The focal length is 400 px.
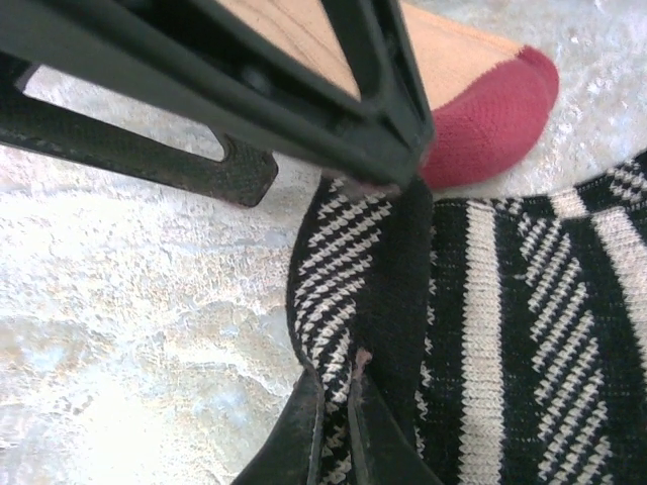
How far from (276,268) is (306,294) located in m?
0.039

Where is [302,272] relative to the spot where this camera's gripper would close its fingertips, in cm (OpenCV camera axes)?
(-0.8, -2.8, 0.2)

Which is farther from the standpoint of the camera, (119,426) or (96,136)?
(119,426)

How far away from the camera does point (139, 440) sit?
0.359 ft

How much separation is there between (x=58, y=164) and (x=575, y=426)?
0.651 ft

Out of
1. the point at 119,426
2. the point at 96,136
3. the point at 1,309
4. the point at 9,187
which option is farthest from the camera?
the point at 9,187

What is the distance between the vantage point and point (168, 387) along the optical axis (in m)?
0.115

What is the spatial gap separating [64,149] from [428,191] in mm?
88

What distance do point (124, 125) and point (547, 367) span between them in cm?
17.8

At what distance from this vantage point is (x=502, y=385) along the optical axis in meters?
0.097

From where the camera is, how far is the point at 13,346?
12.6 centimetres

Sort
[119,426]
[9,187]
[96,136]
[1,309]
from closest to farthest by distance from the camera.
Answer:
[96,136], [119,426], [1,309], [9,187]

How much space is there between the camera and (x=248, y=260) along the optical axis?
13.3 centimetres

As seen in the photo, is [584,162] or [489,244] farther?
[584,162]

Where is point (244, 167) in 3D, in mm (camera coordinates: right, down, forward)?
(-23, -21, 110)

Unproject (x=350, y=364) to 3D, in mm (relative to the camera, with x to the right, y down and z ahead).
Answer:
(5, 26, 85)

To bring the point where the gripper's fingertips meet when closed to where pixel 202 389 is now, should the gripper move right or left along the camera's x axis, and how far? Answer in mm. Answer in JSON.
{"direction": "left", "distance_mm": 38}

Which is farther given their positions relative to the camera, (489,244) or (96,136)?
(489,244)

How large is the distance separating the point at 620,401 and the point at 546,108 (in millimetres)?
87

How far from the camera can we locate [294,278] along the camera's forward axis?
96 mm

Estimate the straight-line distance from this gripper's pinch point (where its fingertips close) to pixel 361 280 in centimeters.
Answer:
2.6

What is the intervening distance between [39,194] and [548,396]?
18.6cm

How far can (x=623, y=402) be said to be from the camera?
3.72 inches

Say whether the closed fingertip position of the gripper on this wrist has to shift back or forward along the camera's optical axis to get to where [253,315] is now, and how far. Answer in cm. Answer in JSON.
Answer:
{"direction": "forward", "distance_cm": 2.8}

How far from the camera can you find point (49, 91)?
0.602 feet

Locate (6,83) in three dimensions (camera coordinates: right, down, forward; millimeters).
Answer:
(-68, -34, 82)

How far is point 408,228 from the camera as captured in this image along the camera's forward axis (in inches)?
3.95
